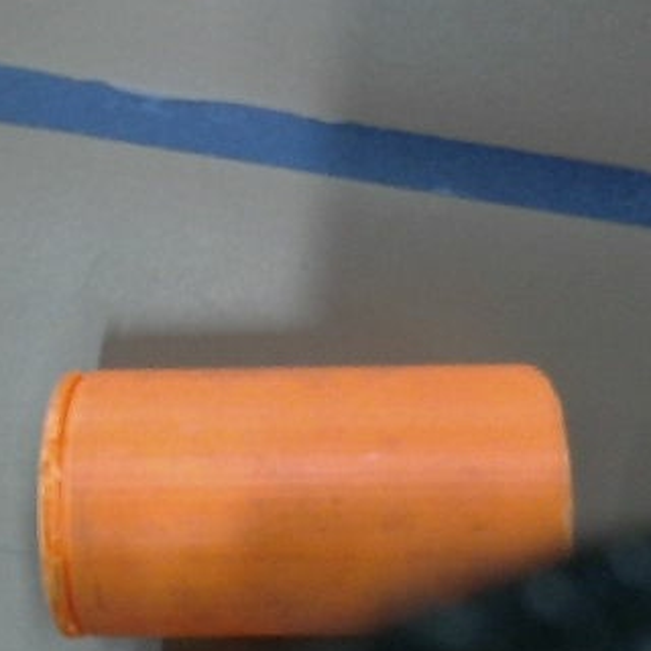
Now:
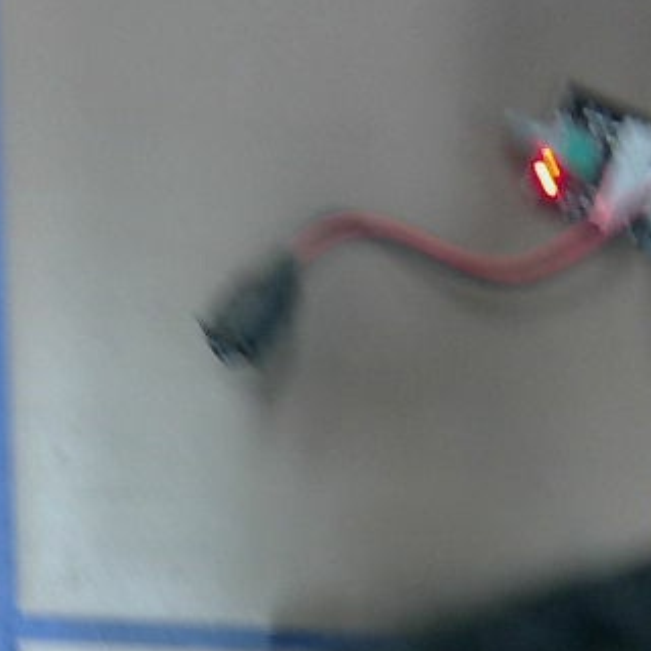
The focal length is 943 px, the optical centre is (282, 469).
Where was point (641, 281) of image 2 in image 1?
out of view
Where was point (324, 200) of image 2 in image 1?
out of view
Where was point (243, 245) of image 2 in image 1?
out of view
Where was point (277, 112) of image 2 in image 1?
out of view
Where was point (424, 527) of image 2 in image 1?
out of view
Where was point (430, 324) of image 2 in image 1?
out of view
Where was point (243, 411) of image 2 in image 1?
out of view
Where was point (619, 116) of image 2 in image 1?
out of view
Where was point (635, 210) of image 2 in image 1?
out of view
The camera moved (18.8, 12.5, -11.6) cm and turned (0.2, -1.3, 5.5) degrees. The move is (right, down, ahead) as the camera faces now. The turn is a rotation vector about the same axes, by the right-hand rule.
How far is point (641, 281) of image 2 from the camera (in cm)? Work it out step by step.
Same point in image 1: out of view, so can't triangulate
Depth ≈ 31.8 cm
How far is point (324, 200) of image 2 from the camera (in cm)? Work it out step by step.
Same point in image 1: out of view, so can't triangulate
Depth ≈ 31.2 cm
